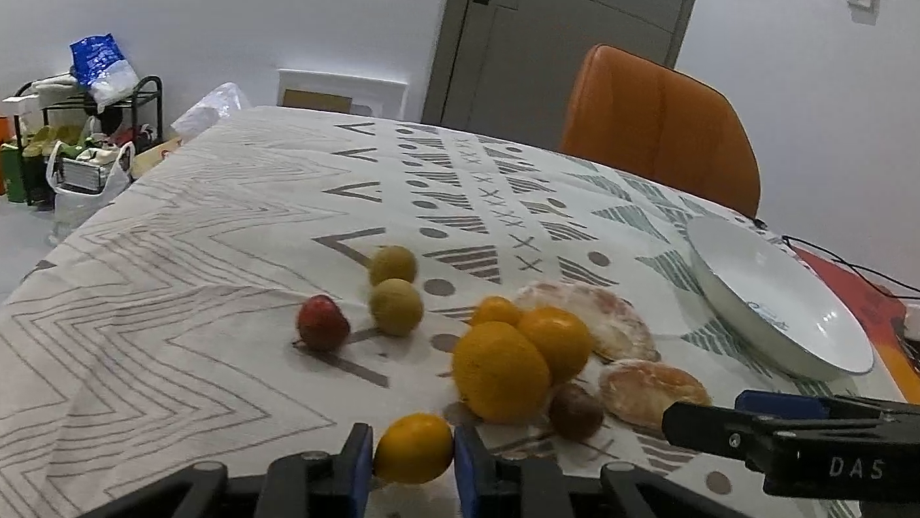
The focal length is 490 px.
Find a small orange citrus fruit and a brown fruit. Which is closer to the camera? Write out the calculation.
Small orange citrus fruit: at (414, 447), depth ≈ 13.5 cm
Brown fruit: at (577, 411), depth ≈ 19.5 cm
Compare the depths: 13.5 < 19.5
Closer to the camera: small orange citrus fruit
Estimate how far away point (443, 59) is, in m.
1.518
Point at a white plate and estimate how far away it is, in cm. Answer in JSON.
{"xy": [773, 301], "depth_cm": 35.8}
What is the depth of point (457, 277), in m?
0.287
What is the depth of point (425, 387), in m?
0.214
